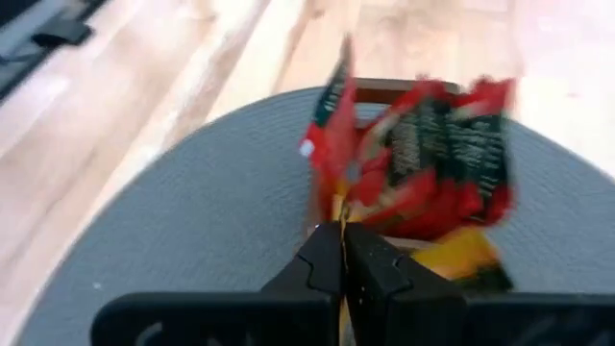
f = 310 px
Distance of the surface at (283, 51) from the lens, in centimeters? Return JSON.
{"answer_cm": 27.9}
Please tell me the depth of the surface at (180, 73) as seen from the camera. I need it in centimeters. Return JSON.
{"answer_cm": 27.3}
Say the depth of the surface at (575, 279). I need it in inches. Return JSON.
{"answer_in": 6.5}
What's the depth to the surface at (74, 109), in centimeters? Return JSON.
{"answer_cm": 25.8}
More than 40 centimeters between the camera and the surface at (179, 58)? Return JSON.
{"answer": false}
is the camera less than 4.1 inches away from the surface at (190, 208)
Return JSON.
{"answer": false}
